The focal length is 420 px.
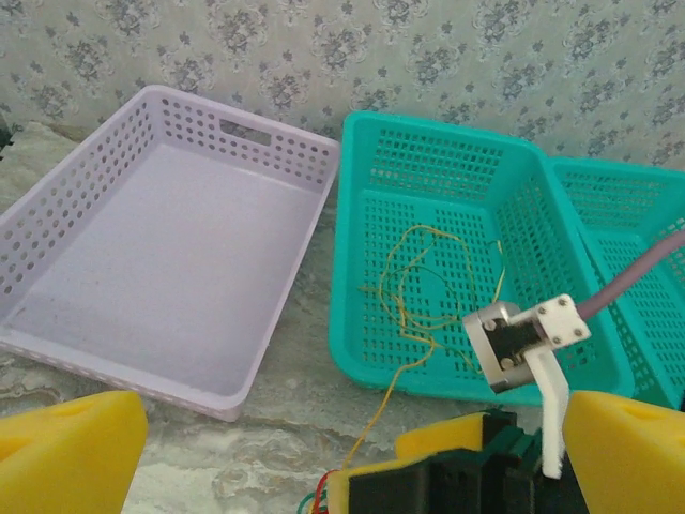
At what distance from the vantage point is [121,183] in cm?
50.0

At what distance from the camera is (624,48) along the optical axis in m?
0.502

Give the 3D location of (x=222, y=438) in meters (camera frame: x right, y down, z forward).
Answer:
(-0.109, 0.157, 0.363)

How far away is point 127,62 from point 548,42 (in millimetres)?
497

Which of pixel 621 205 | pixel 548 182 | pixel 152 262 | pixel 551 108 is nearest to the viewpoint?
pixel 152 262

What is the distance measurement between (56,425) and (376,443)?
0.352 m

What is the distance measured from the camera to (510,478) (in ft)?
0.532

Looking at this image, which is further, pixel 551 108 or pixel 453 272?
pixel 551 108

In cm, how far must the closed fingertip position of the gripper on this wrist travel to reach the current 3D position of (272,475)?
30.7

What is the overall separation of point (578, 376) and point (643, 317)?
8.94 inches

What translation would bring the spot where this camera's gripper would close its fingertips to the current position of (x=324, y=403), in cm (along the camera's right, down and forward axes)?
(-2.3, 10.3, 30.6)

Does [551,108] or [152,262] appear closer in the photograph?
[152,262]

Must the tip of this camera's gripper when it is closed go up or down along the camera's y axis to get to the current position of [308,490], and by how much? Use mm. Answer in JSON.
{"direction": "down", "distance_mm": 161}

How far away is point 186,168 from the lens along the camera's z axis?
54.2 centimetres

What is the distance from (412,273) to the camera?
510mm

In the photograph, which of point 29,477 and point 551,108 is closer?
point 29,477

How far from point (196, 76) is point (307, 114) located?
143 mm

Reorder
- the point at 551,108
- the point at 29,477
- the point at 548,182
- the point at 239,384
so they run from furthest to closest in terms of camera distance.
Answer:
the point at 551,108
the point at 548,182
the point at 239,384
the point at 29,477

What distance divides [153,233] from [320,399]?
0.262 metres

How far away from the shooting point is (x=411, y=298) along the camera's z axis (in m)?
0.490

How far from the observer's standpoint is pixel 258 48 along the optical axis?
1.589ft

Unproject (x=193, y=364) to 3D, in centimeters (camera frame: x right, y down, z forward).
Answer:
(-14.5, 10.0, 39.3)

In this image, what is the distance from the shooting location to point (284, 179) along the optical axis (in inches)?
21.93

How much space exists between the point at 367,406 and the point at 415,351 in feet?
0.267

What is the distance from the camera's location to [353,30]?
1.550 feet

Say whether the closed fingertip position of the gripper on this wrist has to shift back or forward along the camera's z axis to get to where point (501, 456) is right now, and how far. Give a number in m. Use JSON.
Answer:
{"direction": "forward", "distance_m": 0.080}

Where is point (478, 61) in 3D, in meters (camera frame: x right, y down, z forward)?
(0.160, -0.238, 0.507)
